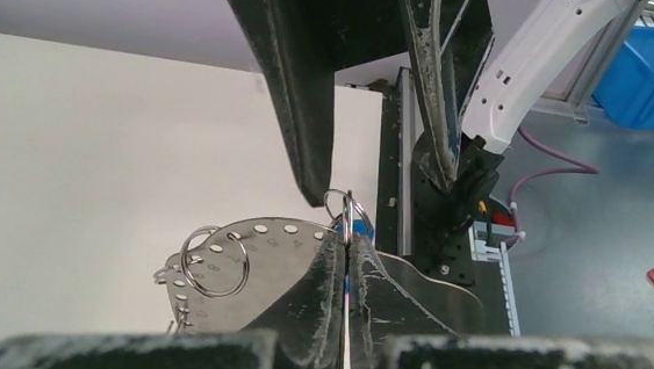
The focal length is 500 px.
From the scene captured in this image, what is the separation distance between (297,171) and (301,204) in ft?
1.57

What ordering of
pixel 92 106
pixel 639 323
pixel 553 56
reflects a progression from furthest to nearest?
pixel 92 106 → pixel 639 323 → pixel 553 56

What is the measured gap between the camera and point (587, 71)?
783mm

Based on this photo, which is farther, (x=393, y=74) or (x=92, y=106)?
(x=393, y=74)

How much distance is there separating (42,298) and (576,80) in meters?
0.81

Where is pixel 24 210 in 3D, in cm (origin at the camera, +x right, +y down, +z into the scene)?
(-34.2, 3.0, 58.1)

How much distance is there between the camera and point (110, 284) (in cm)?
52.9

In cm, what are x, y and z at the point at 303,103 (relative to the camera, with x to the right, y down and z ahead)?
(-0.7, -2.5, 15.7)

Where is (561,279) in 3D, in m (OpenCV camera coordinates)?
(0.282, 0.114, 0.582)

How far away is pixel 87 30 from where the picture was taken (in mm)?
851

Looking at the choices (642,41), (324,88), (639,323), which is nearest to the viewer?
(324,88)

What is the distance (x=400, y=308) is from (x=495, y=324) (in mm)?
492

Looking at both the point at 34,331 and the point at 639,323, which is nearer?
the point at 34,331

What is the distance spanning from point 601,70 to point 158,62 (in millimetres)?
701

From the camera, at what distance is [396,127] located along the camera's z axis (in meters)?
0.75

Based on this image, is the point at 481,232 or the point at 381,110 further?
the point at 381,110

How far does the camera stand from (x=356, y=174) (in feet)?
2.22

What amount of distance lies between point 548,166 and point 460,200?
0.25m

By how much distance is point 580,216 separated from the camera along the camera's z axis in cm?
65.4

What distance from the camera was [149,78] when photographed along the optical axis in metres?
0.76

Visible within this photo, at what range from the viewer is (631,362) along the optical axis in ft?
0.10

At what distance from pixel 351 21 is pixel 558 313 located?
1.576ft

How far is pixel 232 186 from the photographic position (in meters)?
0.64
